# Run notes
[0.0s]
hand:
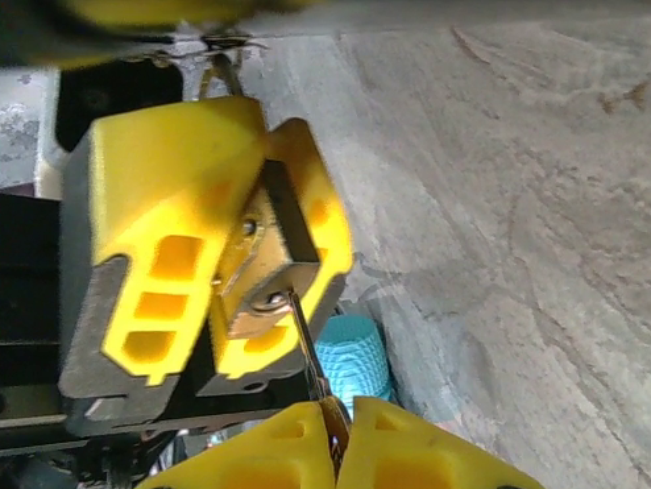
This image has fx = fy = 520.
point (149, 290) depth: 9.4 cm
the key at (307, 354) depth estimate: 9.9 cm
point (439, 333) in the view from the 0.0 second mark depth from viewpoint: 20.3 cm
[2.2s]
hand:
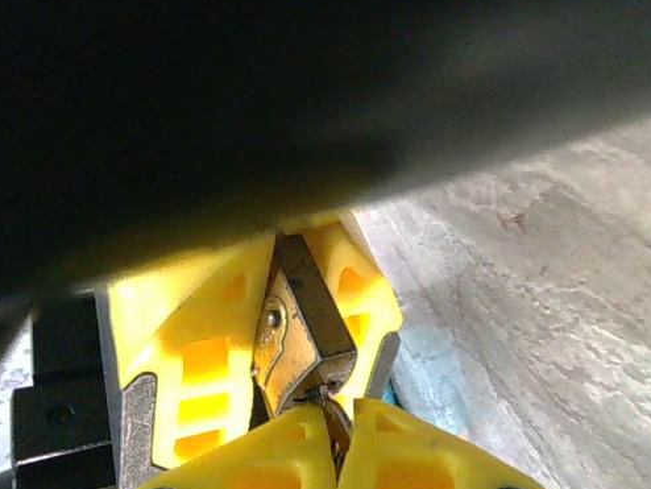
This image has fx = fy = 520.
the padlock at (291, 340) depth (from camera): 8.9 cm
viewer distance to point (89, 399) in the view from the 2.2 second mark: 14.3 cm
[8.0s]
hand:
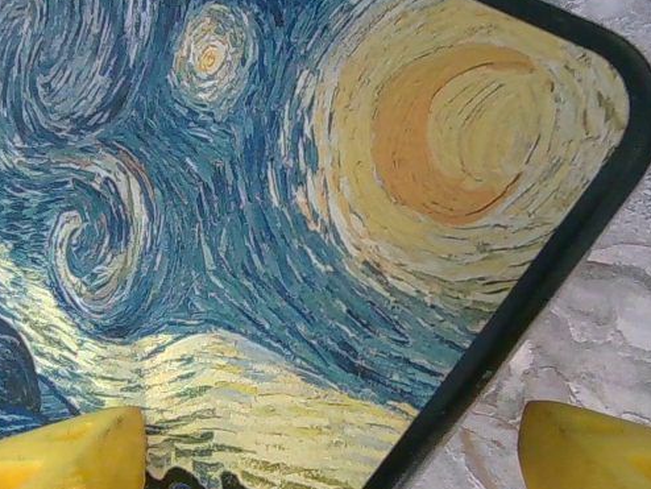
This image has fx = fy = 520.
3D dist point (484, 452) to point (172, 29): 13.7 cm
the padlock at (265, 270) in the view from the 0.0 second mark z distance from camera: 8.8 cm
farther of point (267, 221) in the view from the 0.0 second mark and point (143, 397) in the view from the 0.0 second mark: Point (143, 397) in the view from the 0.0 second mark
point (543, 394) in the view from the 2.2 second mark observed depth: 12.7 cm
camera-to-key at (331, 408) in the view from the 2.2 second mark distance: 8.8 cm
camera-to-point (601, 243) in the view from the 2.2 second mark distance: 8.8 cm
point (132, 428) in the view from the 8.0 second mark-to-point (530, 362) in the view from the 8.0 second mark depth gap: 5.5 cm
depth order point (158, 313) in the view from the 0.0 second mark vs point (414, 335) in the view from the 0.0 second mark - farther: Point (414, 335) in the view from the 0.0 second mark
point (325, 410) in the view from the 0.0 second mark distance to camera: 8.7 cm
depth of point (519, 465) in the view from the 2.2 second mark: 15.6 cm
